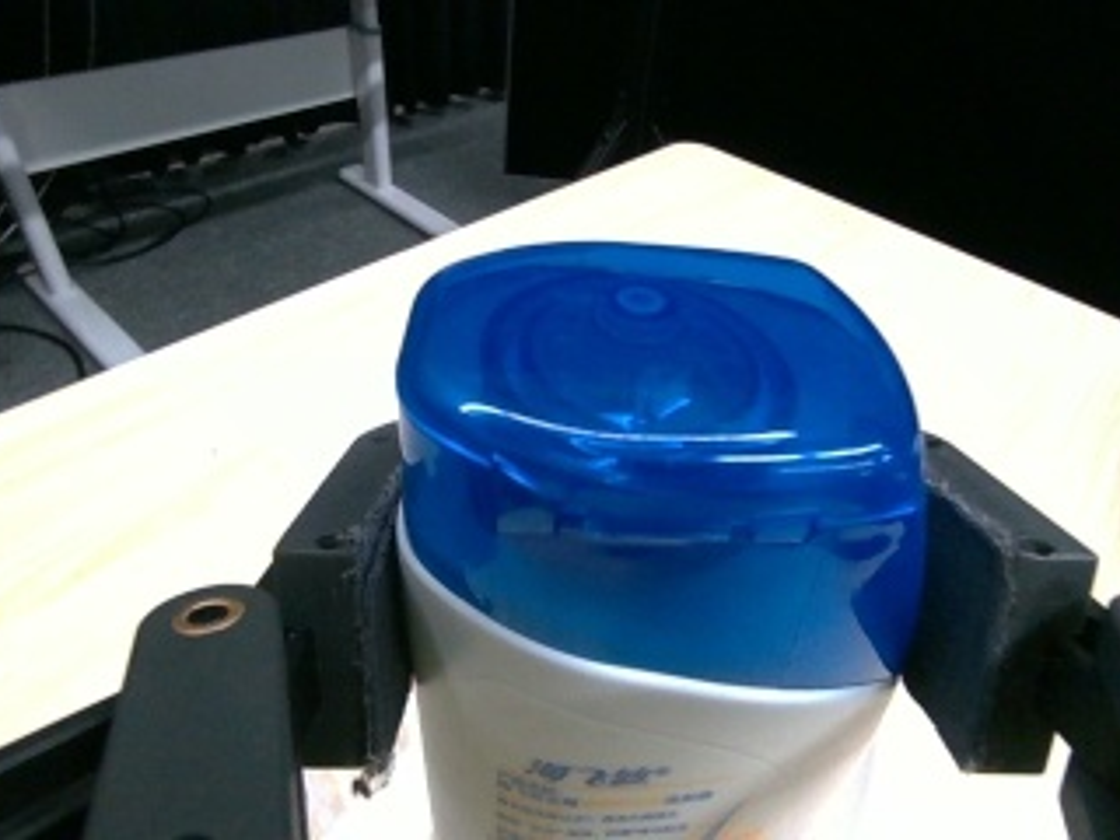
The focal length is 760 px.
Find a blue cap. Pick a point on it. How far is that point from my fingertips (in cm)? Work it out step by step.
Where the fingertips would meet: at (642, 470), depth ≈ 11.4 cm
Blue cap: at (663, 456), depth ≈ 6.5 cm
Forward = object depth − fingertip depth = 6.5 − 11.4 = -4.9 cm
Right of the fingertips ≈ -0.2 cm
Down from the fingertips ≈ -0.4 cm
Distance = √(forward² + right² + down²) = √((-4.9)² + (-0.2)² + (-0.4)²) = 4.9 cm
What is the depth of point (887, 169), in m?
0.989
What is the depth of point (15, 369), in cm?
137.1
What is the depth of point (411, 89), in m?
2.293
